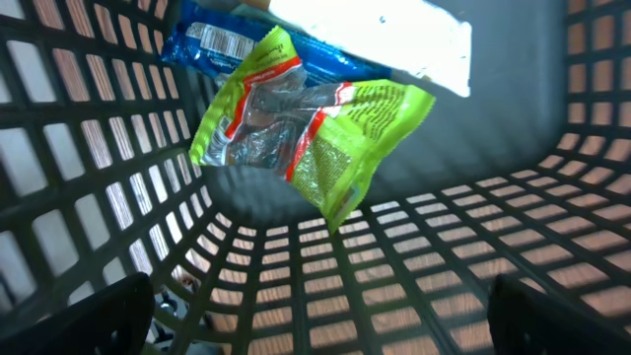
I need to line up with the blue foil packet. How far sideways? -> I need to move sideways to line up with the blue foil packet, and the move is 76mm left.
From the tips of the fingers, how far forward along the approach axis is the blue foil packet? -> The remaining forward travel before the fingers are even with the blue foil packet is 186mm.
Vertically, in the tool's frame, how far is it from the tool tip's line to the blue foil packet? -> Looking through the wrist camera, the vertical separation between the gripper's forward line and the blue foil packet is 61mm up.
